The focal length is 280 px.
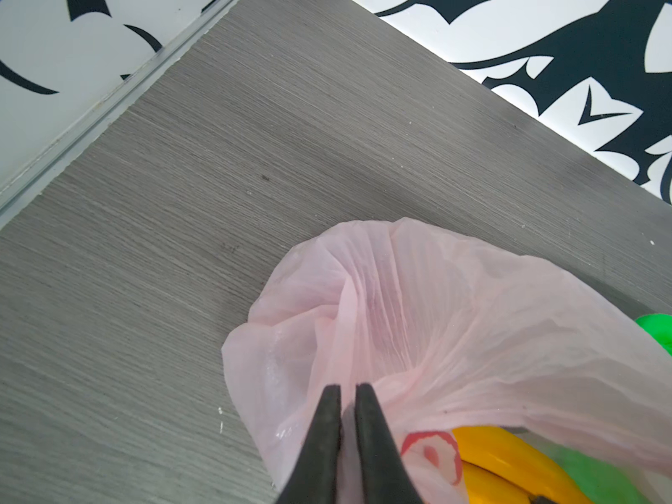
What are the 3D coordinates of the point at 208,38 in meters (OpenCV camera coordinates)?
(-0.154, -0.241, 0.337)

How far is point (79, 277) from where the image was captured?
0.768ft

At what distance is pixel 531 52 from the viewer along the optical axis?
0.420 m

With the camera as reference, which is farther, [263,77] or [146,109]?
[263,77]

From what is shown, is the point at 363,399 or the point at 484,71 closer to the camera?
the point at 363,399

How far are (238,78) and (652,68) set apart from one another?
1.898 feet

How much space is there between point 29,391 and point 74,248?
99mm

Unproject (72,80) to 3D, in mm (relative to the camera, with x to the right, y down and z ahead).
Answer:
(-274, -167, 296)

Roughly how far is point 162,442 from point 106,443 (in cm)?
3.5

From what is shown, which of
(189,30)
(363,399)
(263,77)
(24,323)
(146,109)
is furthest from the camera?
(189,30)

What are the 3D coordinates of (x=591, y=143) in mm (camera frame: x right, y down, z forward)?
(466, -185, 488)

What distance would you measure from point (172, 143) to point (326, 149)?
16.2 centimetres

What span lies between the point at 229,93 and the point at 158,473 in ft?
1.106

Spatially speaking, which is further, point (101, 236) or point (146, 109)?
point (146, 109)

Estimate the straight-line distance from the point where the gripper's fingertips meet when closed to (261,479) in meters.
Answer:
0.181

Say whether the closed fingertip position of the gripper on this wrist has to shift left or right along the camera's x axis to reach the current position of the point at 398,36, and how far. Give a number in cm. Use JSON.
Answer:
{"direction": "right", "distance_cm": 9.7}

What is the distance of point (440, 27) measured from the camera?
44.2cm

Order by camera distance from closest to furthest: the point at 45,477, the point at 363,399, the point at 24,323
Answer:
the point at 363,399, the point at 45,477, the point at 24,323

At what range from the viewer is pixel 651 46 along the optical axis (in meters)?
0.362

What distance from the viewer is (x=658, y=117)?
0.420 metres

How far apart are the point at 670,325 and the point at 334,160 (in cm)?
35.8

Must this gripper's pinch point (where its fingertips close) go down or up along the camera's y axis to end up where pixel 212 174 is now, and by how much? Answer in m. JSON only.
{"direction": "up", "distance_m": 0.121}

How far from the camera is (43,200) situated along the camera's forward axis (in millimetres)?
244

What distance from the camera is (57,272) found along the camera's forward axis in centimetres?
23.2

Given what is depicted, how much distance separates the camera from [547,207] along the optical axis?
398 mm

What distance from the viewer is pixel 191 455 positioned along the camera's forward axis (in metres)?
0.217

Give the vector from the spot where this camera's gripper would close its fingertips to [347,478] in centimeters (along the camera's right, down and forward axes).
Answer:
(0.0, 0.5, -2.5)
